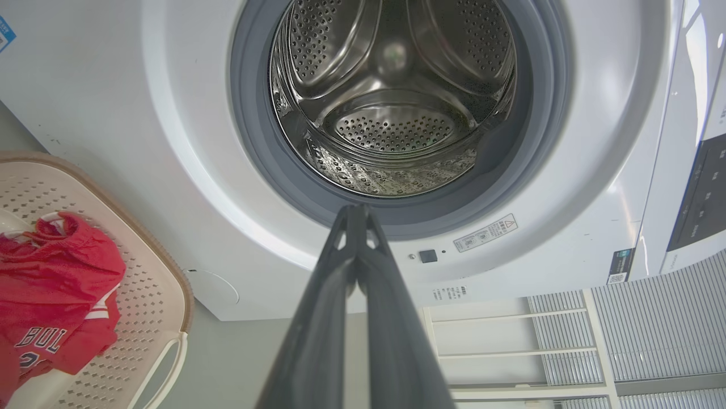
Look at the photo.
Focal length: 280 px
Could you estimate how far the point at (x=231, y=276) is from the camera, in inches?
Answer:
around 18.6 inches
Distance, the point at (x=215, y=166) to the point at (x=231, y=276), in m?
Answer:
around 0.209 metres
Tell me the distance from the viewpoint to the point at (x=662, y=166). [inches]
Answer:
around 10.6 inches
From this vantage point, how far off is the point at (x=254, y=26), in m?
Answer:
around 0.264 metres
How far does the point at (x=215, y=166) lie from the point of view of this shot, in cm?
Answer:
around 36.3 centimetres
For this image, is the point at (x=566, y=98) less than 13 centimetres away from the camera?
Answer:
no
